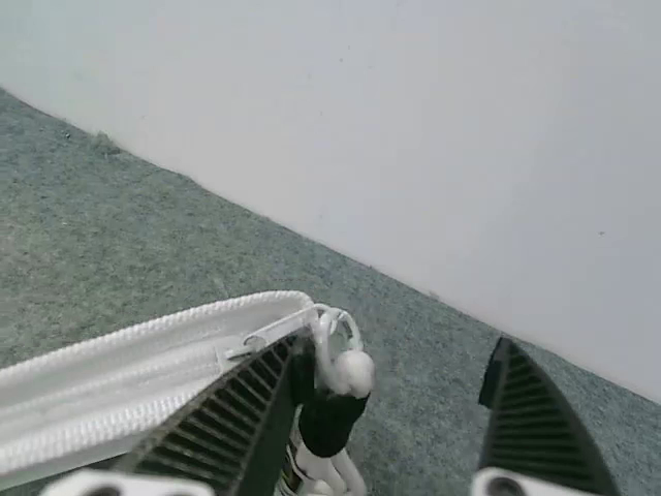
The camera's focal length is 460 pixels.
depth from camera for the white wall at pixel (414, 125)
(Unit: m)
0.391m
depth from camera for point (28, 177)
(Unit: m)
0.424m
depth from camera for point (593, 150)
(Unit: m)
0.346m
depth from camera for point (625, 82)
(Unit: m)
0.317m
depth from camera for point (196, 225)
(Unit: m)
0.435m
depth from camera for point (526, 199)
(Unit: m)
0.386m
